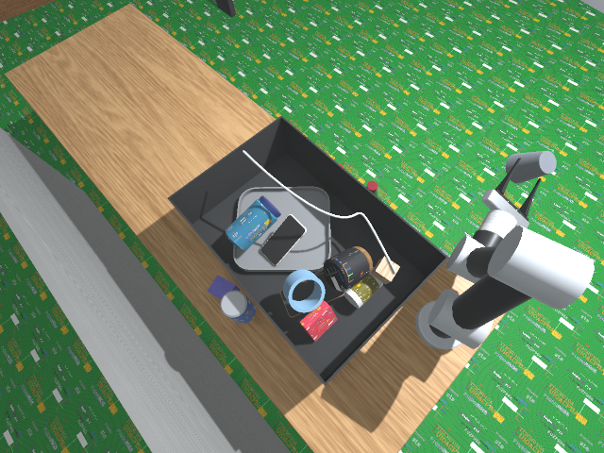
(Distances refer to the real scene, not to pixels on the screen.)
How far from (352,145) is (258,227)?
132.0 centimetres

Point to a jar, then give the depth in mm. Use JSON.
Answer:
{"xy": [347, 268], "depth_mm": 766}

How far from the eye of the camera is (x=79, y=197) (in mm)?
1726

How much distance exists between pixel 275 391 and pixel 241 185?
60.8 centimetres

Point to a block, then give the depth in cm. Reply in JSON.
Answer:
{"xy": [384, 271], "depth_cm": 80.3}

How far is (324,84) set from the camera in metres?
2.236

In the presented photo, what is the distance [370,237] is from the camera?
95.7 centimetres

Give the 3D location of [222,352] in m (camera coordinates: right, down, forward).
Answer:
(-0.385, 0.608, 1.556)

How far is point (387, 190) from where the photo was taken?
1874 mm

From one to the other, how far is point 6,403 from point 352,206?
6.094ft

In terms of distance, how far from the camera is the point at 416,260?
2.882 ft

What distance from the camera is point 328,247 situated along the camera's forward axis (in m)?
0.942

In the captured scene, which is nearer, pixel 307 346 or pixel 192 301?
pixel 307 346

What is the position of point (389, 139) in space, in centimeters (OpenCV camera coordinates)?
(54.8, -54.8, 202.1)

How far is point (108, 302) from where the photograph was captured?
3.126 feet

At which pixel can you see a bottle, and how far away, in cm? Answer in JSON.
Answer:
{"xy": [362, 291], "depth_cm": 83.2}

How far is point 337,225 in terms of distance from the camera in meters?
0.978

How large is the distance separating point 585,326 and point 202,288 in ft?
5.783

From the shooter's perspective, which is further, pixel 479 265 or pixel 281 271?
pixel 281 271
